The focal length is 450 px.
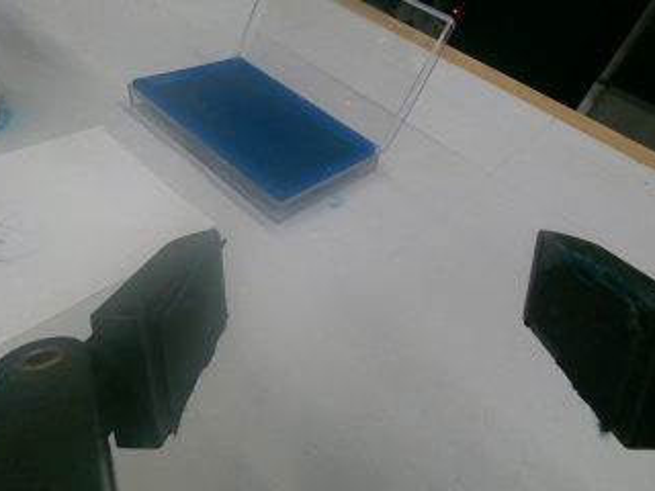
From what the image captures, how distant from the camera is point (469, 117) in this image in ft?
1.209

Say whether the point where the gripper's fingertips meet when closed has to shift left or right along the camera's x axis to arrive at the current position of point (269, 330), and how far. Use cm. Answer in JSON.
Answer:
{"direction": "left", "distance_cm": 3.7}

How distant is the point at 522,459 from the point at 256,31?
308mm

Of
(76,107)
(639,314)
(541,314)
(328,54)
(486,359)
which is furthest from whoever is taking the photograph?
(328,54)

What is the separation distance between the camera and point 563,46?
1.499 metres

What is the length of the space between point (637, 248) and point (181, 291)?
0.309 m

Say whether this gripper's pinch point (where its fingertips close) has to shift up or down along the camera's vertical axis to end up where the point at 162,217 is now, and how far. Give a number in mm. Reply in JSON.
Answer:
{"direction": "up", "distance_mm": 20}

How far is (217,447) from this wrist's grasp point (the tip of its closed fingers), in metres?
0.088

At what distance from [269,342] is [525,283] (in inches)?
5.68

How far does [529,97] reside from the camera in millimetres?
474

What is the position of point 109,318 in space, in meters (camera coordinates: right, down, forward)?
(-0.031, 0.010, 0.063)

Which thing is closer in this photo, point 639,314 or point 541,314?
point 639,314

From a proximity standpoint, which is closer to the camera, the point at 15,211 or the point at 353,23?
the point at 15,211

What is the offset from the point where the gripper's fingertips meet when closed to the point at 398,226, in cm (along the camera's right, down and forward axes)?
(2.8, -1.7, 14.0)

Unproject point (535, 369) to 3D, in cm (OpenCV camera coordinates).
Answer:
(9.5, 5.7, 20.0)

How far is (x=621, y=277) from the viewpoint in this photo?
2.94 inches

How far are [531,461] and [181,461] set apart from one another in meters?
0.129

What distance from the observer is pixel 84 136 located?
252mm

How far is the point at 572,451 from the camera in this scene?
0.175 meters

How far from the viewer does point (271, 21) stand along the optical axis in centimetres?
31.2

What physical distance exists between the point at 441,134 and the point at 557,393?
21.0 centimetres

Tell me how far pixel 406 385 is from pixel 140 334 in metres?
0.139

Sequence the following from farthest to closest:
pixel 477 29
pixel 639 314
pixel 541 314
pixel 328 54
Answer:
pixel 477 29 > pixel 328 54 > pixel 541 314 > pixel 639 314

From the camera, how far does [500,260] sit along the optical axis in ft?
0.813

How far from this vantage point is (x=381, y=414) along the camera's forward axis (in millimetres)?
171

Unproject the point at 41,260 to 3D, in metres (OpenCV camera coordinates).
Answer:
(-0.120, 0.006, 0.189)

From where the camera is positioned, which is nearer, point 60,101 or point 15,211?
point 15,211
